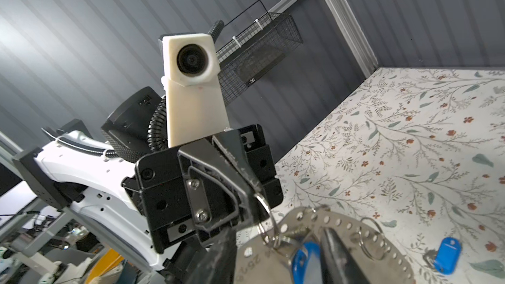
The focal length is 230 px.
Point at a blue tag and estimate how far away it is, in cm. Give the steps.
Position in the image: (449, 250)
Endpoints: (441, 272), (454, 238)
Apparent size = sqrt((454 - 441)**2 + (272 - 238)**2) = 36 px
True size ~ 4.8 cm
Depth = focal length * true size / apparent size = 230 * 4.8 / 36 = 30.7 cm
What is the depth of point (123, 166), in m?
0.320
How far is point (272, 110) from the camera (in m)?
0.819
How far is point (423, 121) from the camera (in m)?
0.513
